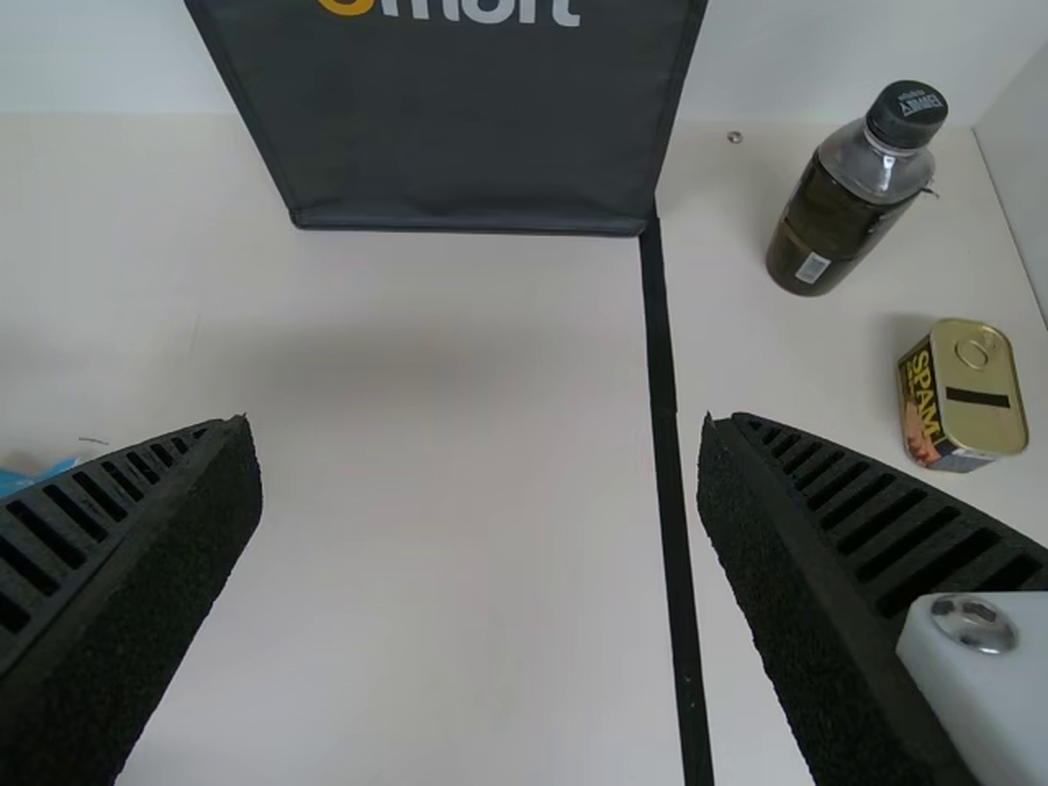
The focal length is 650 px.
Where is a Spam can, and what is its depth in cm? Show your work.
Pixel: (958, 383)
Endpoints: (943, 321), (972, 469)
Apparent size = √((972 - 943)² + (469 - 321)²) = 151 px
True size ≈ 10.5 cm
Depth = focal length · true size / apparent size = 650 · 10.5 / 151 = 45.2 cm
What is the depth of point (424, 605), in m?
0.41
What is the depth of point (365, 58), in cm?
39.8
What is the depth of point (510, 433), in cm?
46.4
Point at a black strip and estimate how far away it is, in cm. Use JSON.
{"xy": [652, 271], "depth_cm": 52.5}
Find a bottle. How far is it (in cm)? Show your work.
Pixel: (871, 167)
Endpoints: (776, 279), (936, 91)
Apparent size = √((936 - 776)² + (279 - 91)²) = 247 px
True size ≈ 16.3 cm
Depth = focal length · true size / apparent size = 650 · 16.3 / 247 = 42.9 cm
